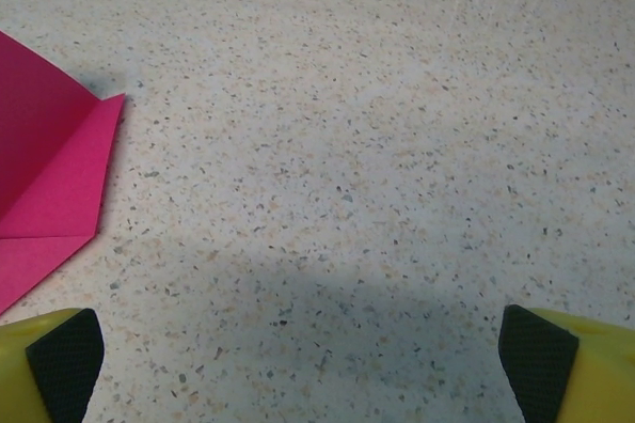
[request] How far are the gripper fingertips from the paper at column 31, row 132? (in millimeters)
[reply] 189
